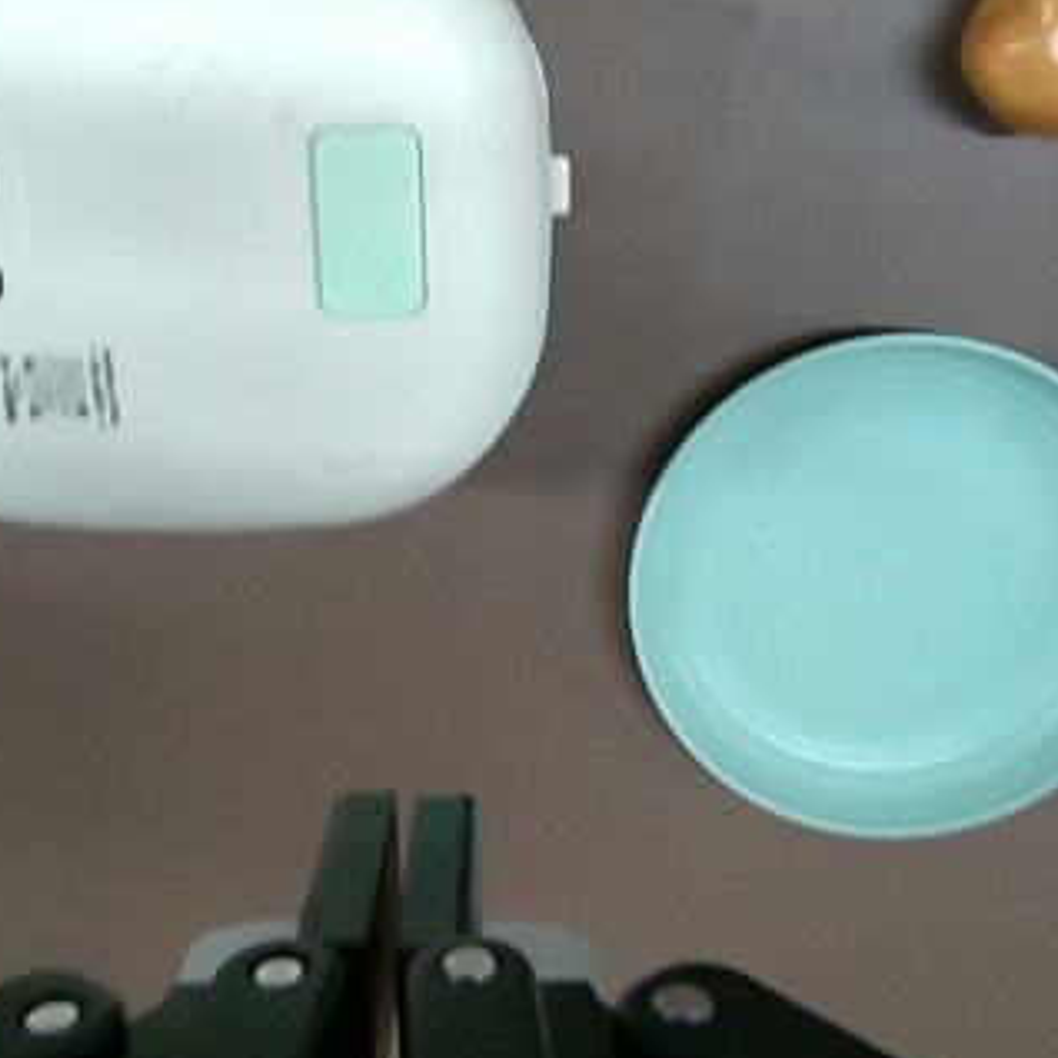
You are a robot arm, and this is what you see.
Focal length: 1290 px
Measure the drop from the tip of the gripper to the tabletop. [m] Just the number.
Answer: 0.341
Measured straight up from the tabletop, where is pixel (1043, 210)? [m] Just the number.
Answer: 0.000
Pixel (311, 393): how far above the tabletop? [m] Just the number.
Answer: 0.184
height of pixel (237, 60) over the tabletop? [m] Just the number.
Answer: 0.187
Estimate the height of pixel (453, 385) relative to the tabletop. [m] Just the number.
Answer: 0.177
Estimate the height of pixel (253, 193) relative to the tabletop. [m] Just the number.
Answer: 0.187
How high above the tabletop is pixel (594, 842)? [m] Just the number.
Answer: 0.000
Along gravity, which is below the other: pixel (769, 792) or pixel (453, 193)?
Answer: pixel (769, 792)
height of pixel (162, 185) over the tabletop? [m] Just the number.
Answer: 0.188
